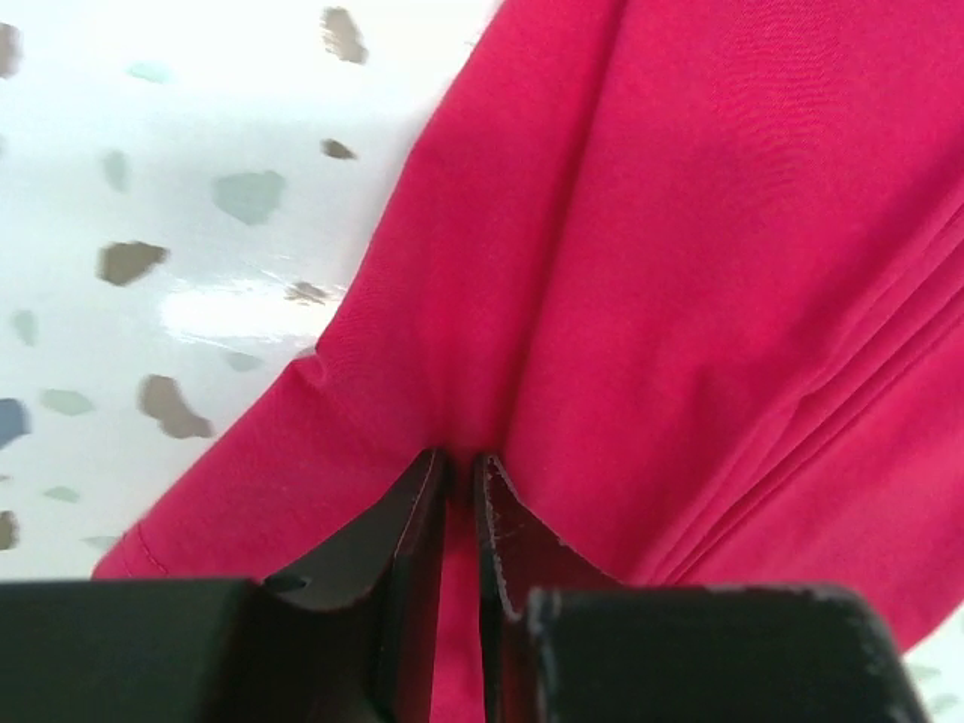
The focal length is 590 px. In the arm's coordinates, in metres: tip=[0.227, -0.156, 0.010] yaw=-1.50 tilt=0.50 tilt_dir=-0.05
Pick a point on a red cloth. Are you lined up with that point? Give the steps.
Red cloth: pixel (660, 274)
Where the gripper would land: (459, 463)
Offset right in the image ≈ 0.046 m
Offset up in the image ≈ 0.048 m
Image right, in the arm's axes = (cos(yaw), sin(yaw)) = (cos(-1.50), sin(-1.50)) = (0.071, -0.997)
Image up, in the arm's axes = (-sin(yaw), cos(yaw)) = (0.997, 0.071)
Move = offset right × image right + offset up × image up = 0.046 × (0.071, -0.997) + 0.048 × (0.997, 0.071) = (0.051, -0.042) m
Target = tip + move = (0.227, -0.156) + (0.051, -0.042) = (0.278, -0.198) m
Distance to move = √(0.051² + (-0.042)²) = 0.066 m
Lined up (within 0.02 m)? 0.066 ≥ 0.02, so no
